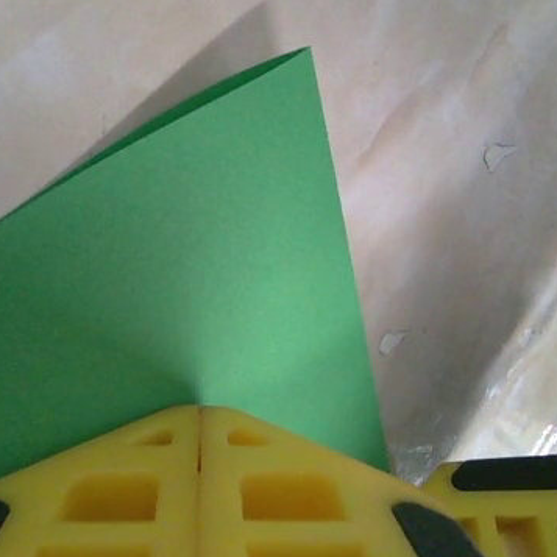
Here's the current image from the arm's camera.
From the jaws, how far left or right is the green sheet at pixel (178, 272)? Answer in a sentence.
I need to move sideways to line up with the green sheet, and the move is 0.3 centimetres to the left.
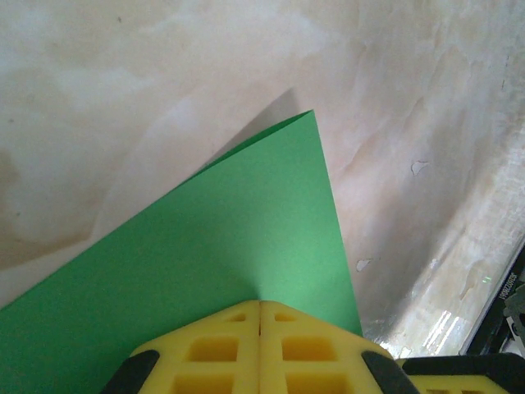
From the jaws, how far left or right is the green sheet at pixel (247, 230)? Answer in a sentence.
I need to move sideways to line up with the green sheet, and the move is 0.3 centimetres to the left.
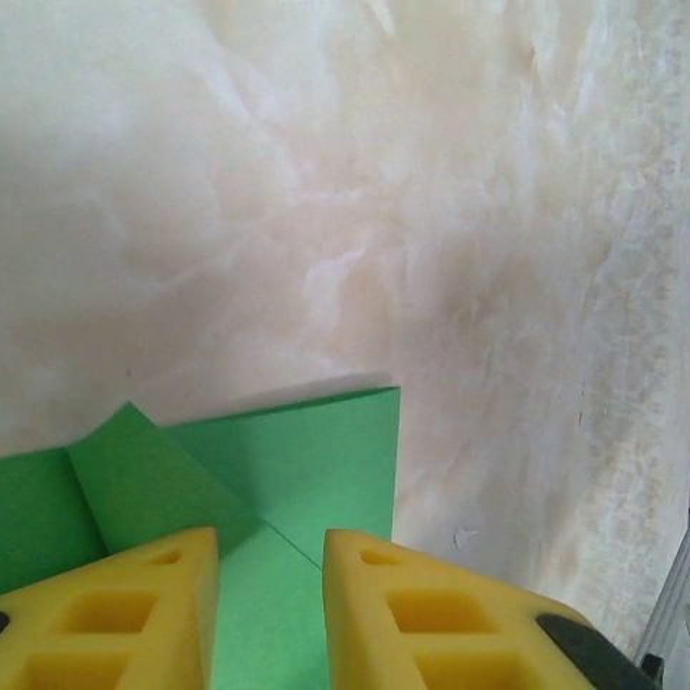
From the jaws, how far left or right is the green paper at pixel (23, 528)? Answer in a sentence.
I need to move sideways to line up with the green paper at pixel (23, 528), and the move is 3.3 centimetres to the left.
